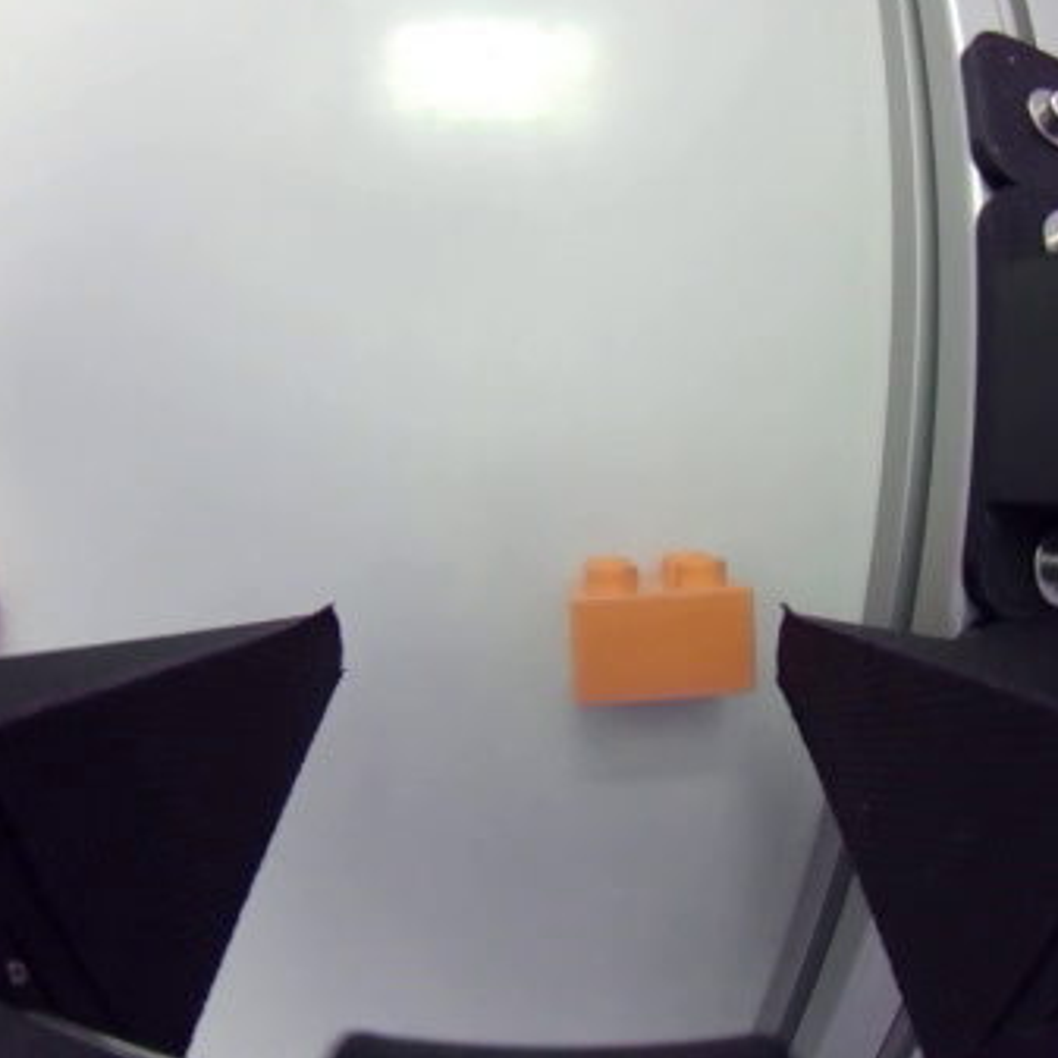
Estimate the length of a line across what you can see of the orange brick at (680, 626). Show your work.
True size ≈ 3.2 cm
Endpoints: (568, 634), (753, 621)
Size in pixels = √((753 - 568)² + (634 - 621)²) = 185 px
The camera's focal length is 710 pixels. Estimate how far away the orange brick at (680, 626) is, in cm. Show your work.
Distance = focal length × true size / size in pixels = 710 × 3.2 / 185 = 12.3 cm
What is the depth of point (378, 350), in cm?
15.3
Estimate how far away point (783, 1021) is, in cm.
12.3
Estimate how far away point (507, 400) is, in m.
0.151
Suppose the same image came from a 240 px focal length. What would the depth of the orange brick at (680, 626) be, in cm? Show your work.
Distance = focal length × true size / size in pixels = 240 × 3.2 / 185 = 4.2 cm
